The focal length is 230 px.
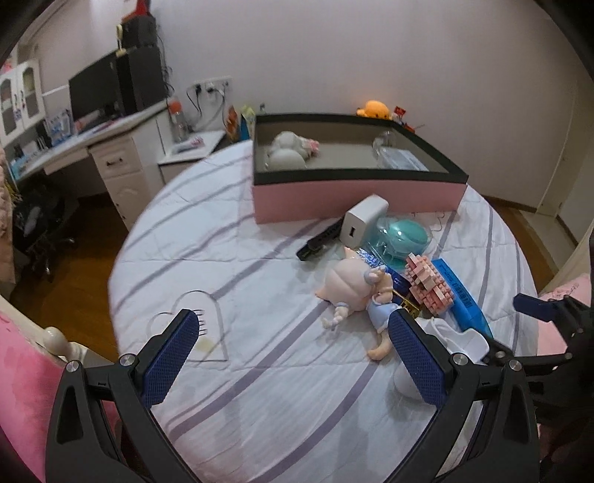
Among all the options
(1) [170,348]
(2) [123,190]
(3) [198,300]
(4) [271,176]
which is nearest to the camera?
(1) [170,348]

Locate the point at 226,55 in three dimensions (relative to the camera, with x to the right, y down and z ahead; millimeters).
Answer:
(-361, -1054, 910)

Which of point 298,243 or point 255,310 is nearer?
point 255,310

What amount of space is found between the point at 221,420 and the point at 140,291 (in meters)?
0.131

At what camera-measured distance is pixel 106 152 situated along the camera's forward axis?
75.2 cm

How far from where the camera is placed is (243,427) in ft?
0.348

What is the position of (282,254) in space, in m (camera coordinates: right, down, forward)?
(-0.008, 0.009, 0.206)

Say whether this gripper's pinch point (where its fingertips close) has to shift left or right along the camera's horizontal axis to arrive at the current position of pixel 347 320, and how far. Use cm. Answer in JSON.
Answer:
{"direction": "right", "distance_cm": 4.2}

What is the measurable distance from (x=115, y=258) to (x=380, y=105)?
1.766 meters

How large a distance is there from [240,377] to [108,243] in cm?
160.6

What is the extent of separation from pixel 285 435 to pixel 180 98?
1539mm

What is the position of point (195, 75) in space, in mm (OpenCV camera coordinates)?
(-559, -982, 977)

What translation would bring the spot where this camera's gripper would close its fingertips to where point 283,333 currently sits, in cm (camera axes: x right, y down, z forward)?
(-0.5, 2.8, 2.3)

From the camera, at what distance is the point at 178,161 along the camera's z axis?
1002 millimetres

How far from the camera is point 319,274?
192 mm

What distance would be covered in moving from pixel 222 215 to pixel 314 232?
102mm

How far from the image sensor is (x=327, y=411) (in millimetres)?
114

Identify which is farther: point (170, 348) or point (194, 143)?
point (194, 143)

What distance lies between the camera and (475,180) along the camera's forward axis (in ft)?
4.751

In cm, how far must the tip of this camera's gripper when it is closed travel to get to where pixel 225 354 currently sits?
6.2

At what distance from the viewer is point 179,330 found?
0.087m

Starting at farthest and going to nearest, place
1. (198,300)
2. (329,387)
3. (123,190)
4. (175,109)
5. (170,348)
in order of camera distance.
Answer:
(175,109) → (123,190) → (198,300) → (329,387) → (170,348)

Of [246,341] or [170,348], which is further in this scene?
[246,341]

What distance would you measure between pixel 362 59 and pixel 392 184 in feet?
4.096

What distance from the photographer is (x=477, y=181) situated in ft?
4.781

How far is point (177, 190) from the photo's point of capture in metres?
0.284

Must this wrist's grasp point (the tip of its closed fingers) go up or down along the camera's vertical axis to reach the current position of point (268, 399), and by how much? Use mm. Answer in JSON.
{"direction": "down", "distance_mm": 63}
